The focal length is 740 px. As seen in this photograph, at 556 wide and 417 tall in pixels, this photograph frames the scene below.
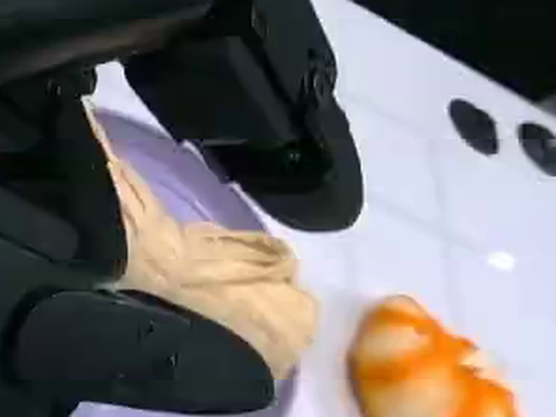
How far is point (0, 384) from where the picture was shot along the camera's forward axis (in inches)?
3.90

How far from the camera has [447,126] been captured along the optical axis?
2.044ft

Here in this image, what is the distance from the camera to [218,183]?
0.41 meters

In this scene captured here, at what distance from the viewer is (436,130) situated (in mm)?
609

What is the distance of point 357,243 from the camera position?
480 millimetres

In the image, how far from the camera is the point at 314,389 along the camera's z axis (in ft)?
1.30

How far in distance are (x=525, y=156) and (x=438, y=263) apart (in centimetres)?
20.6

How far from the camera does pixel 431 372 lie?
1.303ft

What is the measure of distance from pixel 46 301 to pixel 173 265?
0.22 metres

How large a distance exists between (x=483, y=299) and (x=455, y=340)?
8.6 centimetres

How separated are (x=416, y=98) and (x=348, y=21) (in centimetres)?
8.6

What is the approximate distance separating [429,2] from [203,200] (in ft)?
2.04

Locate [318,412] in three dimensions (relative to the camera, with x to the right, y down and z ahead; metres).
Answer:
(0.021, 0.107, 0.389)

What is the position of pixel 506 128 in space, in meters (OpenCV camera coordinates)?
(0.204, -0.072, 0.678)

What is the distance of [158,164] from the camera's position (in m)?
0.40

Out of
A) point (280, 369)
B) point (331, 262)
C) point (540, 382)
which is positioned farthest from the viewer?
point (540, 382)

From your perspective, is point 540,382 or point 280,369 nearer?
point 280,369

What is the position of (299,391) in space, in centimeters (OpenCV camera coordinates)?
(1.1, 9.6, 38.9)

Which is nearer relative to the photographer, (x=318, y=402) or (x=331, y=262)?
(x=318, y=402)

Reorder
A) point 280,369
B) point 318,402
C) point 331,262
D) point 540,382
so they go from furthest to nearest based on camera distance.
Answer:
point 540,382, point 331,262, point 318,402, point 280,369

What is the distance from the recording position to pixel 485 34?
95.5 cm

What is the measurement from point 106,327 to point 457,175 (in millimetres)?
509
